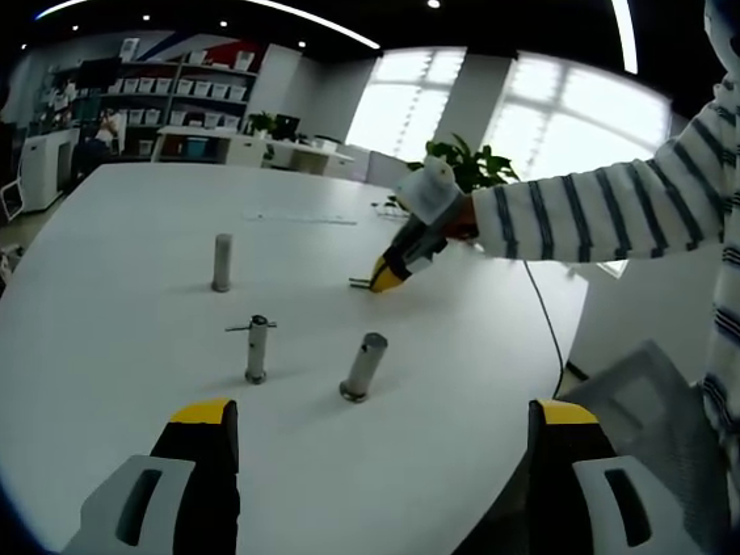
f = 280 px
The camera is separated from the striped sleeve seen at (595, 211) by 0.25 m.
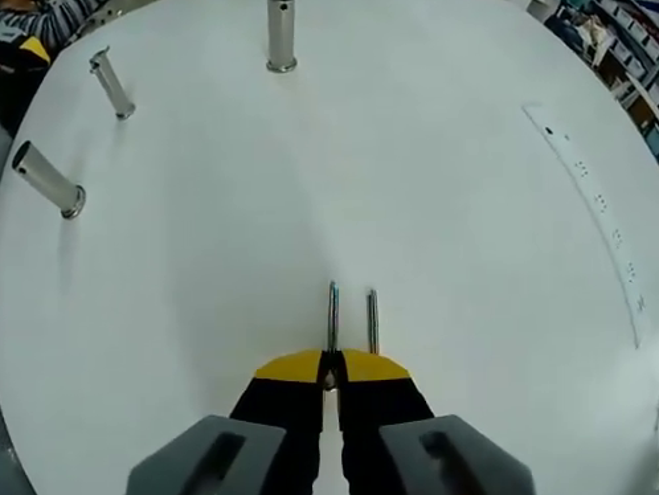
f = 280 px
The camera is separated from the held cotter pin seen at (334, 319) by 0.13 m.
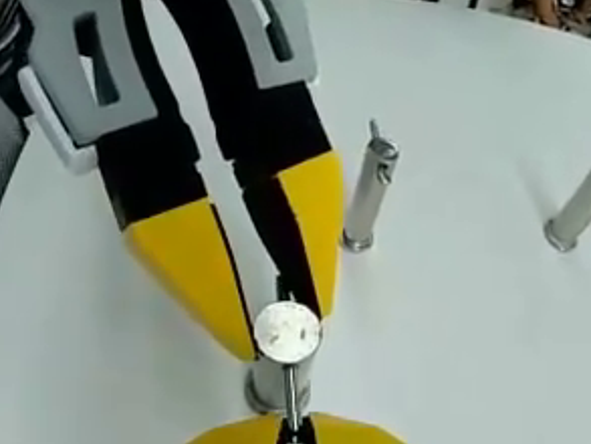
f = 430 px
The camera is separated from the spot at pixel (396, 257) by 0.22 m.
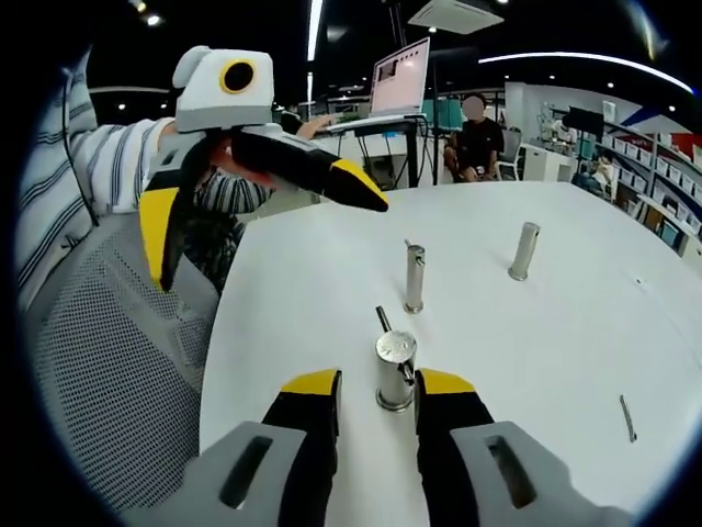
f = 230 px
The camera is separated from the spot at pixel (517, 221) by 0.35 m.
